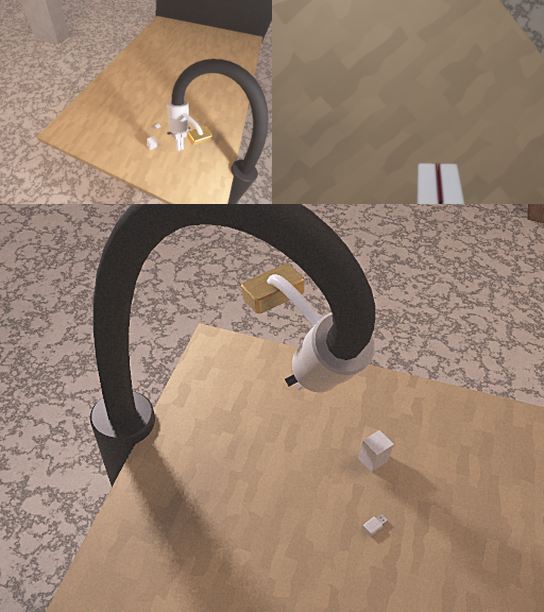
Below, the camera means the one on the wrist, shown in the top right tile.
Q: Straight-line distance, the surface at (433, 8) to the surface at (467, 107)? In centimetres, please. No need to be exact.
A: 11
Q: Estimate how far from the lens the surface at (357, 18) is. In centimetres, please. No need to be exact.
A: 21
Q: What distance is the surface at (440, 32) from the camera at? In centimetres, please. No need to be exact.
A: 22
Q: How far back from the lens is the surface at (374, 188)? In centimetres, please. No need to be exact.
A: 22
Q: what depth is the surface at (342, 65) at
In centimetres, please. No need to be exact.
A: 21
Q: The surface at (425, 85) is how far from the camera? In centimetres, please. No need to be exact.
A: 22
